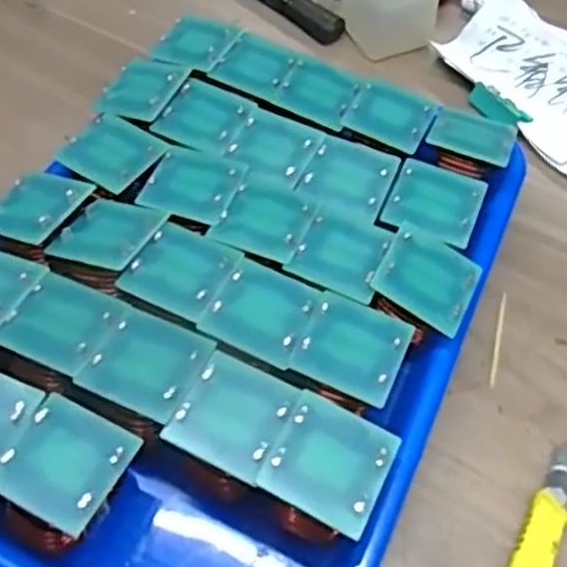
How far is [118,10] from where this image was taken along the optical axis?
0.565 meters

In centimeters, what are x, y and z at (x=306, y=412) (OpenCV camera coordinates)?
(1.0, 5.3, 33.4)

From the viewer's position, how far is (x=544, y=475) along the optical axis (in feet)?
1.218

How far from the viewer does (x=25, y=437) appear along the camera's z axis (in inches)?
13.14

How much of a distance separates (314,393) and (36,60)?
34.7cm

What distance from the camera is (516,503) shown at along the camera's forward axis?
1.200 ft

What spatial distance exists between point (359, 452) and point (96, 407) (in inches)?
4.53

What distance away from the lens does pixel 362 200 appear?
406mm

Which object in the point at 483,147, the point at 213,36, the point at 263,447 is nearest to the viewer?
the point at 263,447

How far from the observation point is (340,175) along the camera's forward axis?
16.32 inches

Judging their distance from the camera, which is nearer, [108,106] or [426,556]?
[426,556]

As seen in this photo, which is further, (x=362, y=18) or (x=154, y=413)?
(x=362, y=18)

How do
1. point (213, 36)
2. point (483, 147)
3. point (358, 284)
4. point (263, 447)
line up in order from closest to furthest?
1. point (263, 447)
2. point (358, 284)
3. point (483, 147)
4. point (213, 36)

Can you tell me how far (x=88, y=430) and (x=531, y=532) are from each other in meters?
0.199

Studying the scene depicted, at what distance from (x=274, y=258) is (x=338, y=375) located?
0.070 metres

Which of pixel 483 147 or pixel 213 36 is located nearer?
pixel 483 147

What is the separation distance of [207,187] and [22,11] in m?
0.275

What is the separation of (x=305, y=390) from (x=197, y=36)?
25.0 cm

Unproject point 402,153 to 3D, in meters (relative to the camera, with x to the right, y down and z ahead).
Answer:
(0.068, -0.075, 0.421)

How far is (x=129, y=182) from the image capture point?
16.13 inches

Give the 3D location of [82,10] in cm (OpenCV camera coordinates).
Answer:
(-15.7, -21.2, 56.6)

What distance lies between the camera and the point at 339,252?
0.385 m

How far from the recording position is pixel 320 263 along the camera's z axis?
381mm
